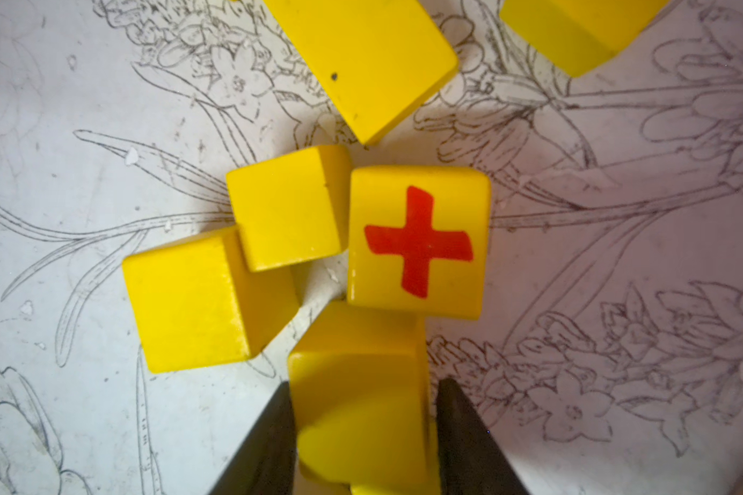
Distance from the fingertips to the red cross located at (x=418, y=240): 4.7 centimeters.
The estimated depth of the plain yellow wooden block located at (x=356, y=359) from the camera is 8.1 centimeters.
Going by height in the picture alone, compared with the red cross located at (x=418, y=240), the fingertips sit lower.
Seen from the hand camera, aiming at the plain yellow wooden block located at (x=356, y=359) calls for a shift up.
